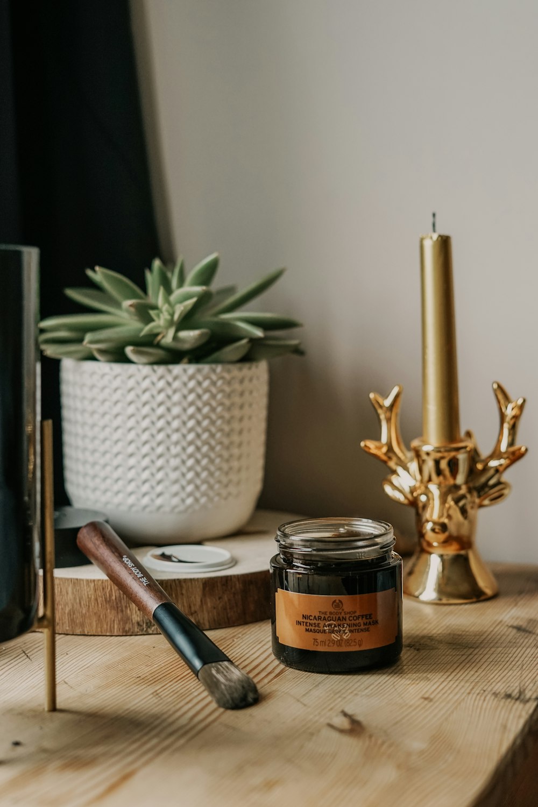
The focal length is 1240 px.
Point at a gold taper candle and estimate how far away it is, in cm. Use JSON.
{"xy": [438, 342], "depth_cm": 72.4}
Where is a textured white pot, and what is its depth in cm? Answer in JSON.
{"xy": [165, 445], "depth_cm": 73.9}
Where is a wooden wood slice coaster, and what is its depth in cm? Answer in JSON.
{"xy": [185, 590], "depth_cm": 67.4}
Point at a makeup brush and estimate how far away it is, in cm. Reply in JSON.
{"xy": [167, 616], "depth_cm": 60.6}
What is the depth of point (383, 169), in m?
0.813
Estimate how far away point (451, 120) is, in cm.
78.7
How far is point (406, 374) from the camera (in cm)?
82.5
